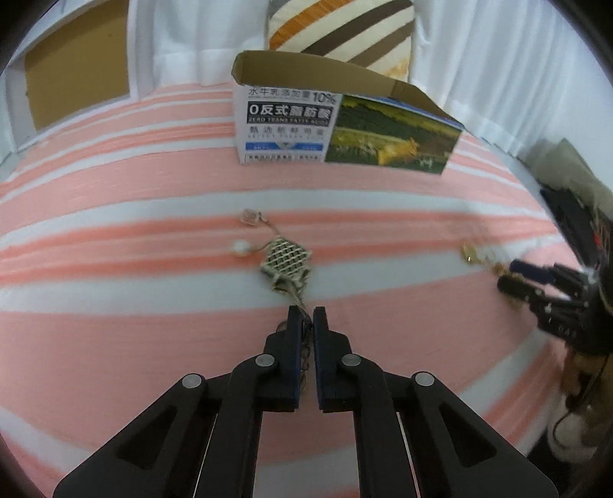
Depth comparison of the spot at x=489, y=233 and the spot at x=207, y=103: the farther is the spot at x=207, y=103.
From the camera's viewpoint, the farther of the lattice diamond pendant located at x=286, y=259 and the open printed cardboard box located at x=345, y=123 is the open printed cardboard box.
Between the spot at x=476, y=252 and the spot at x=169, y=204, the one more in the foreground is the spot at x=169, y=204.
